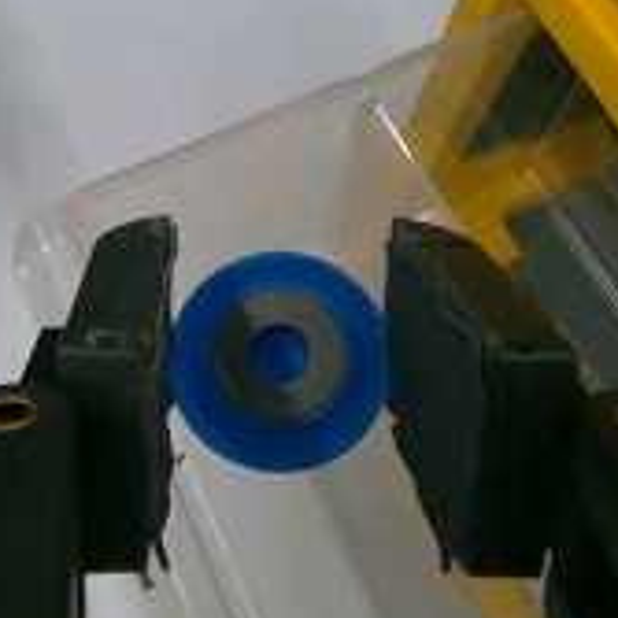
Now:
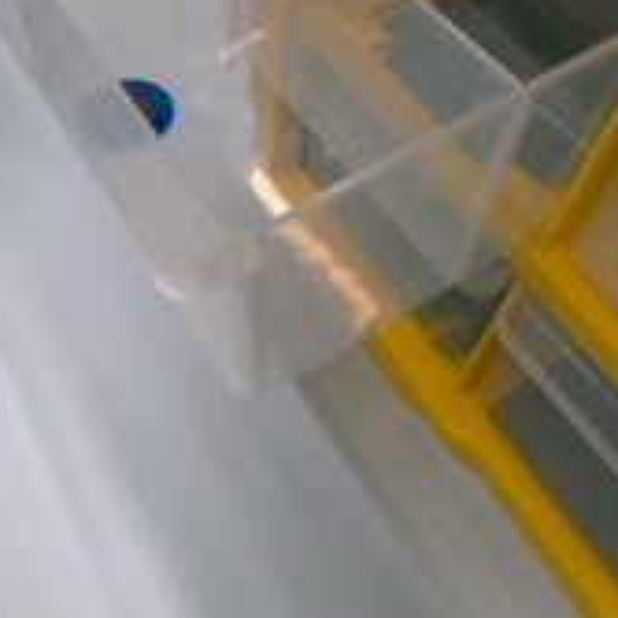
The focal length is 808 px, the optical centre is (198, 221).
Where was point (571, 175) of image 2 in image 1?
out of view
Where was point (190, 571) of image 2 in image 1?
out of view
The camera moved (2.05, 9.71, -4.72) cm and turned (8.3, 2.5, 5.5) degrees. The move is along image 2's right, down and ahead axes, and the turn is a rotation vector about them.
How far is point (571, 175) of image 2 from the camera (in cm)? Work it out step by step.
Same point in image 1: out of view, so can't triangulate
Estimated depth: about 20.1 cm
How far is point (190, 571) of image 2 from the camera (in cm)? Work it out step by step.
Same point in image 1: out of view, so can't triangulate
Estimated depth: about 29.0 cm
